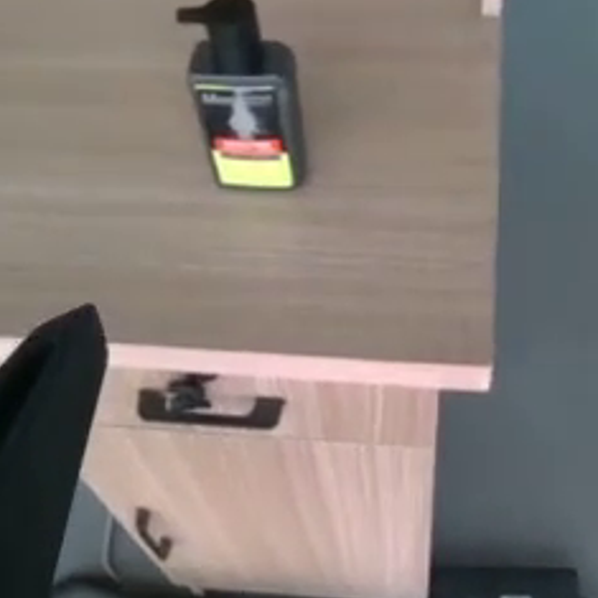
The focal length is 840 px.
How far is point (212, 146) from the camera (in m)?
0.55
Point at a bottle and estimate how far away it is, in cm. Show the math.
Location: (243, 67)
Edge pixels: (195, 103), (297, 84)
Apparent size = √((297 - 195)² + (103 - 84)²) = 104 px
Actual size ≈ 6.5 cm
Depth = focal length · actual size / apparent size = 840 · 6.5 / 104 = 52.5 cm
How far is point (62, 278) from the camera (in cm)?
55.4
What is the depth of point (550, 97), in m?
1.64
